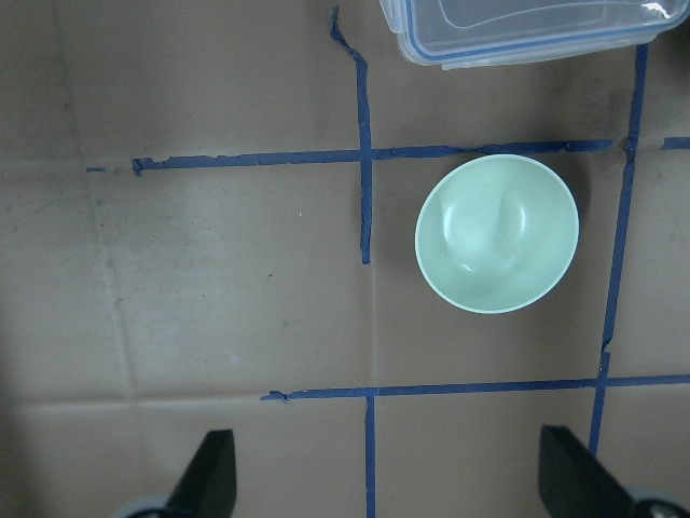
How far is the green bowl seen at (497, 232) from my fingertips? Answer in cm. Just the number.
33.0
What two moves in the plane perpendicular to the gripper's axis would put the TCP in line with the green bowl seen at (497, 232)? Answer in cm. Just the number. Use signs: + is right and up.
12.3, 4.9
